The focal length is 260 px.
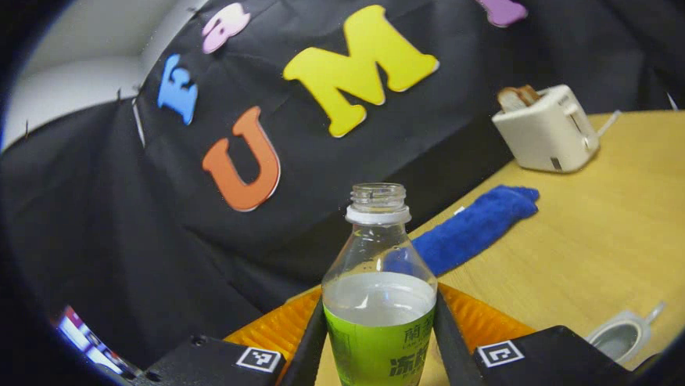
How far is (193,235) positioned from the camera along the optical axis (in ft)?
2.55

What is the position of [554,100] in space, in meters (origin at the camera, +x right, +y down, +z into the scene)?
(0.356, -0.179, 0.276)

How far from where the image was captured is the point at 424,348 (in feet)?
0.36

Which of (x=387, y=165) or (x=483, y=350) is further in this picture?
(x=387, y=165)

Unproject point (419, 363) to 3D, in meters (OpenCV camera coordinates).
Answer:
(0.041, 0.117, 0.109)

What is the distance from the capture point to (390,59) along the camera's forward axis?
0.50 metres

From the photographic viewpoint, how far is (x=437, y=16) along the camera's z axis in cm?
44.0

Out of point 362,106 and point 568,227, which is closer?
point 568,227

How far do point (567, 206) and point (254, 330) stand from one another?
45.0 centimetres

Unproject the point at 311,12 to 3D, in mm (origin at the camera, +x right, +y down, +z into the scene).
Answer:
(-109, -562, 512)

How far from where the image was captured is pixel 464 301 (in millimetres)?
105

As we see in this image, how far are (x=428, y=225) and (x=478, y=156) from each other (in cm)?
22.0

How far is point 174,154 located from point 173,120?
156 mm

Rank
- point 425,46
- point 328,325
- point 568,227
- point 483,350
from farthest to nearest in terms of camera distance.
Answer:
point 425,46, point 568,227, point 328,325, point 483,350

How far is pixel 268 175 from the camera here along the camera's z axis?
659 millimetres

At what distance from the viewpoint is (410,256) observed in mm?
111

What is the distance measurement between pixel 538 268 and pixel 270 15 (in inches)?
36.52

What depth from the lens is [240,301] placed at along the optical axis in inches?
29.74

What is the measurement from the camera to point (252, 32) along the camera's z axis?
571 mm

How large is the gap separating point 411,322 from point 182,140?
944mm

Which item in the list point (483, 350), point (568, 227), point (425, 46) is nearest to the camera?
point (483, 350)

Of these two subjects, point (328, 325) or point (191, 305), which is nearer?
point (328, 325)

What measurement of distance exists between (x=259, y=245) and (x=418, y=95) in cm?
64.9
